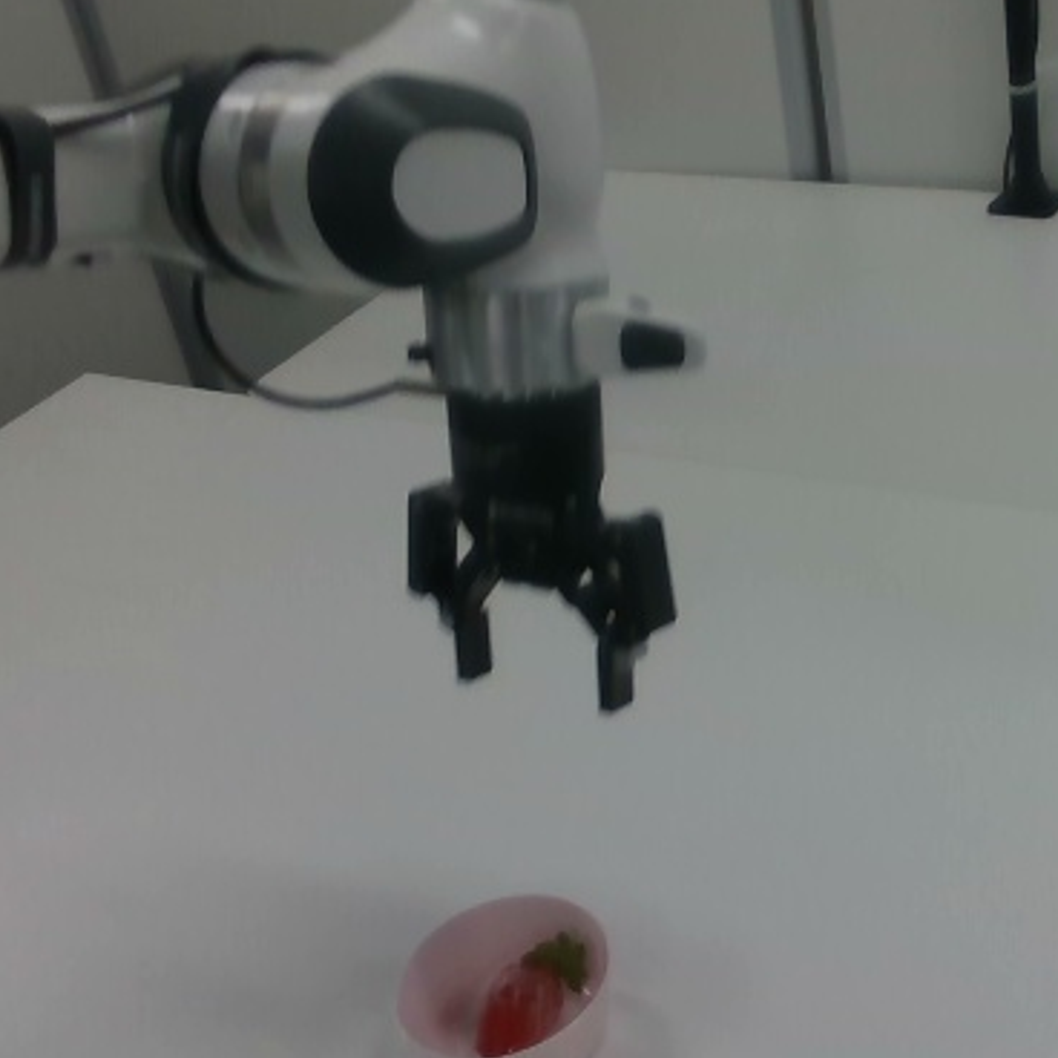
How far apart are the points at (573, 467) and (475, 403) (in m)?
0.054
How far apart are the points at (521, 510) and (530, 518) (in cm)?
0.6
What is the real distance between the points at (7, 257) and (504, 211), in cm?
20.0
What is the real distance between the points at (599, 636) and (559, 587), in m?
0.031
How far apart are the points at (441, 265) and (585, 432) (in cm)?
12.4
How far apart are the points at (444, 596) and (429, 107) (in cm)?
27.8
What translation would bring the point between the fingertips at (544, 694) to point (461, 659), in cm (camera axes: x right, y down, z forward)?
-4.5, -1.7, 1.0
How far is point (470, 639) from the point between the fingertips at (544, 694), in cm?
5.0
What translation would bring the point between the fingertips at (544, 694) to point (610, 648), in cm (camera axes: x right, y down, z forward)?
3.8, -2.6, -4.2
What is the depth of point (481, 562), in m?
0.870
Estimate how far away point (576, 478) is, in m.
0.833
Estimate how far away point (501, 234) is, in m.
0.753
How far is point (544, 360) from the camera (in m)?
0.802
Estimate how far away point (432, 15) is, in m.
0.744
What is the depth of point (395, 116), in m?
0.699
